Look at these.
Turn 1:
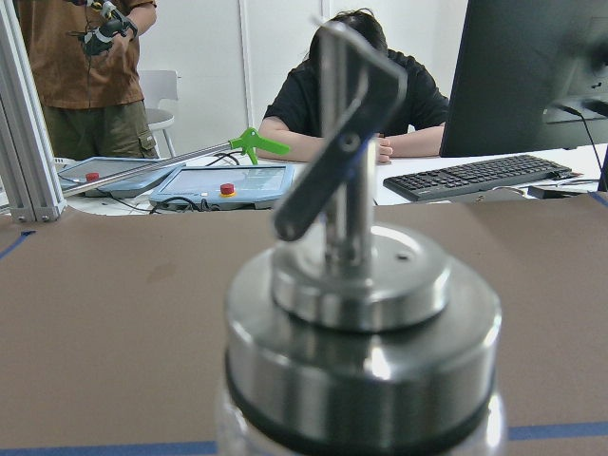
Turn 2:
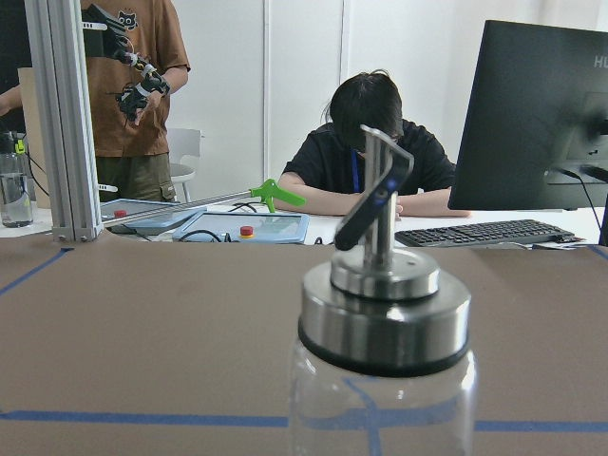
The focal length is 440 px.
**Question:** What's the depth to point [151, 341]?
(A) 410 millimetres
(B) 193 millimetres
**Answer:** A

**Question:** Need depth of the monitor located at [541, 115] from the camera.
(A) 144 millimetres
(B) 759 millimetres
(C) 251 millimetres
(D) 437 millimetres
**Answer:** B

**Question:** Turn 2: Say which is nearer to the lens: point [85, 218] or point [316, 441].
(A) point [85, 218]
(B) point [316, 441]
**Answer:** B

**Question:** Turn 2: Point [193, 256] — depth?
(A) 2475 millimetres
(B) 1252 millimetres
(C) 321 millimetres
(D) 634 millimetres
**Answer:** D

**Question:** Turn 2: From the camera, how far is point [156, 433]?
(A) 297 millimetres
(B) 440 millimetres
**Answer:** A

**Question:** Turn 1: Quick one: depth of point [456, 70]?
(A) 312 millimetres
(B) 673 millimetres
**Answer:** B

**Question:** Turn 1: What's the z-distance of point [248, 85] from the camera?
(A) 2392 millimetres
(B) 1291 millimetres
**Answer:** A

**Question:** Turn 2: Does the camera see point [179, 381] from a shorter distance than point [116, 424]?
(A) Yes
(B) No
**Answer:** B

